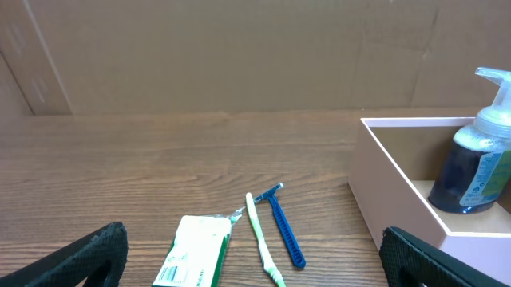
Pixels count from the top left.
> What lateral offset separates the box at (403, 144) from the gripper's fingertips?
19.7 cm right.
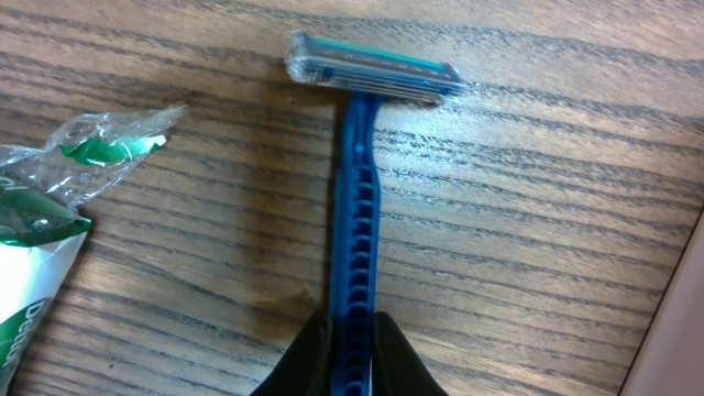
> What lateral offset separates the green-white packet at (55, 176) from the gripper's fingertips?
7.4 cm left.
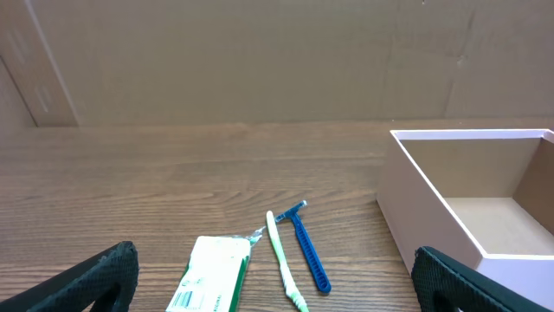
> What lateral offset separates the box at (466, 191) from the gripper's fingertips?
25.3 cm right.
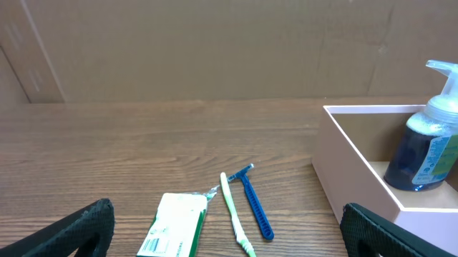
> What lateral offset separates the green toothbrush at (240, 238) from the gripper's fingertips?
1.3 cm right.
